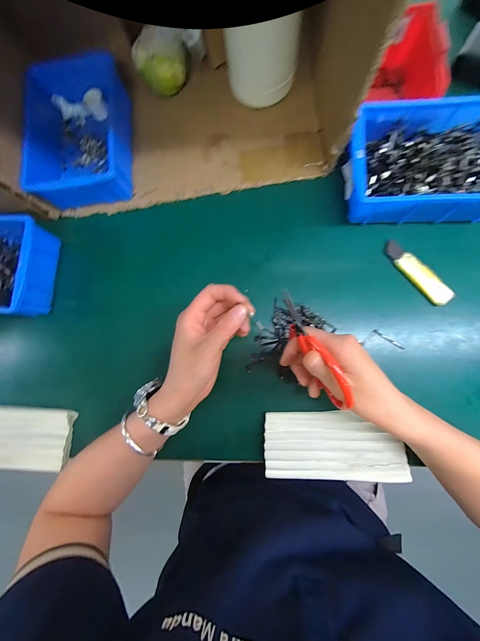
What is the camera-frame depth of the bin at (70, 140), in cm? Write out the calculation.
Edge pixels: (77, 56), (77, 208)
Real span across the view ≈ 23.2 cm
Apparent span = 208 − 56 = 152 px
Focal length ≈ 240 px
Depth = focal length × real span / apparent span = 240 × 23.2 / 152 = 36.6 cm
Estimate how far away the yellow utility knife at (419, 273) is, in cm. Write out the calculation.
Edge pixels: (386, 242), (448, 303)
Real span across the view ≈ 11.6 cm
Apparent span = √((448 − 386)² + (303 − 242)²) = 87 px
Depth = focal length × real span / apparent span = 240 × 11.6 / 87 = 32.0 cm
